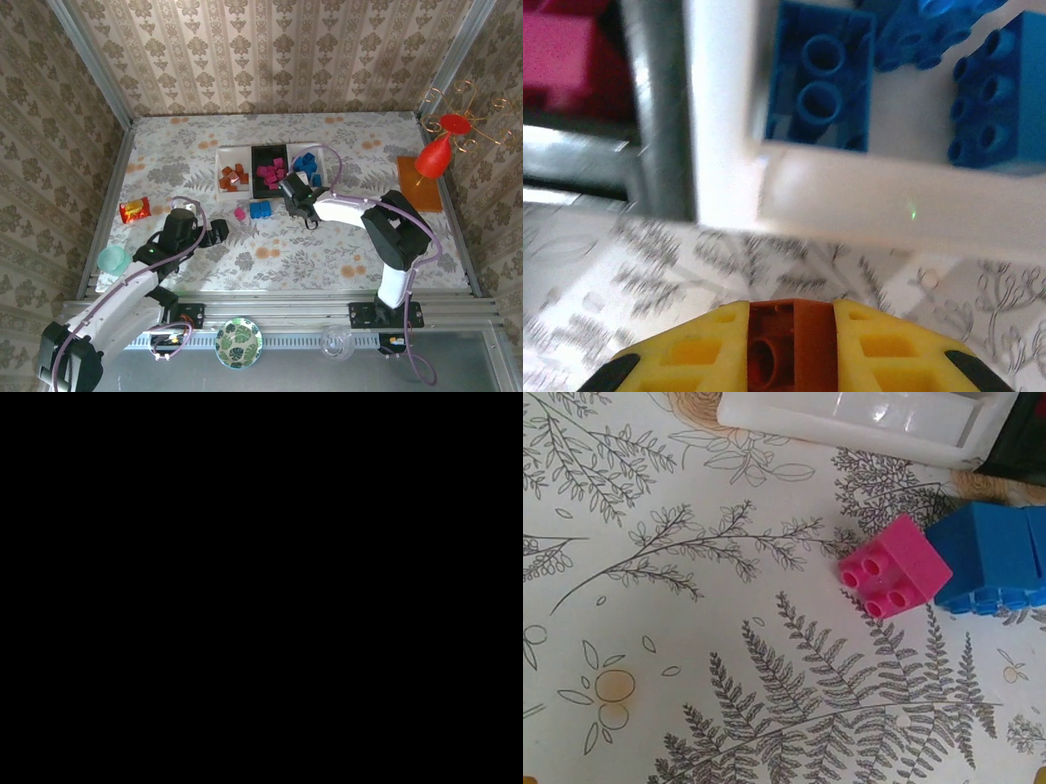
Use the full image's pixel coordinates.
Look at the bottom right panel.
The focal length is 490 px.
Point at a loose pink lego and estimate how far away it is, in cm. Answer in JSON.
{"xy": [894, 565], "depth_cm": 18.5}
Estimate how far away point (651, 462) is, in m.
0.19
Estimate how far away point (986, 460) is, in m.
0.21
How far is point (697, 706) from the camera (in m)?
0.17
